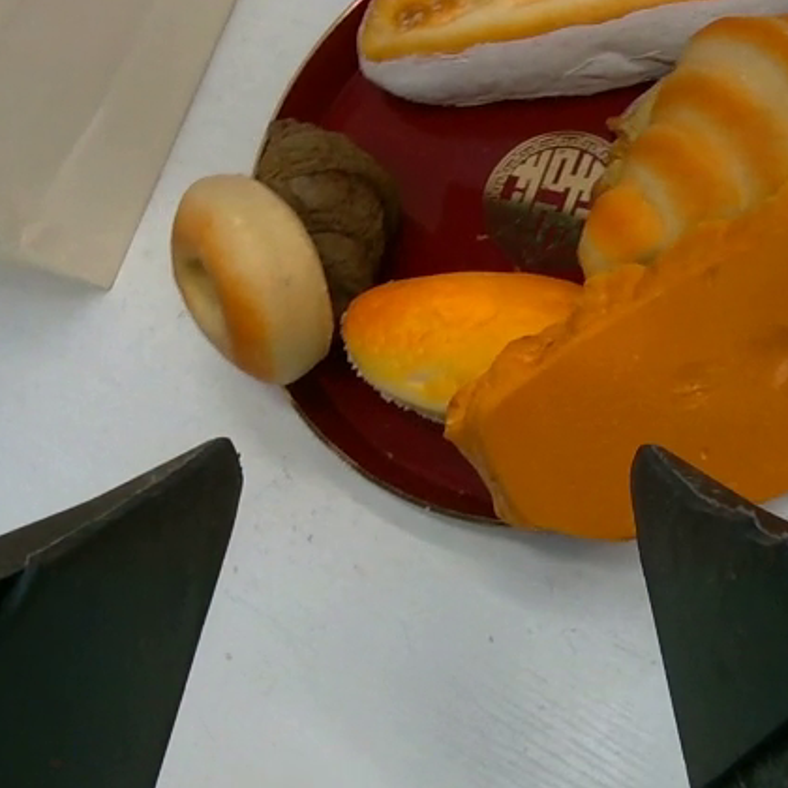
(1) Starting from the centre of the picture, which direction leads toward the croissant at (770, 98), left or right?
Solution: right
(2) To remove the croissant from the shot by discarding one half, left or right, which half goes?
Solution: right
